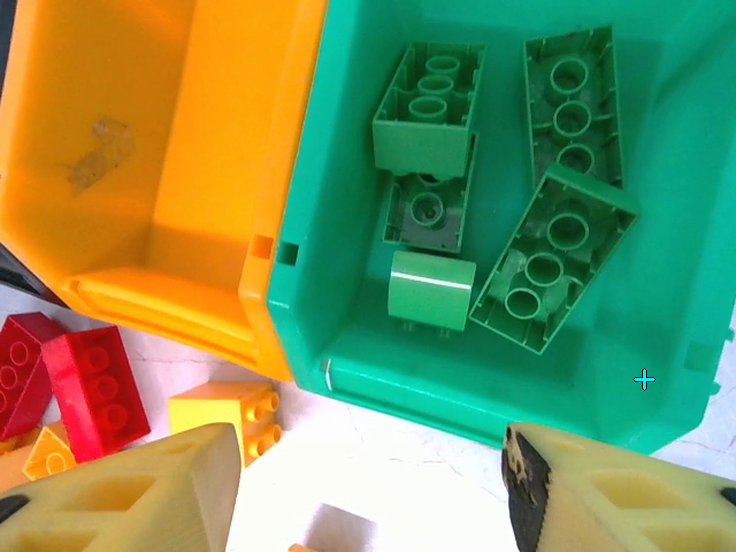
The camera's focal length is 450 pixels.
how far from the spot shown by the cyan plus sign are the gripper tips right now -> 85 mm.
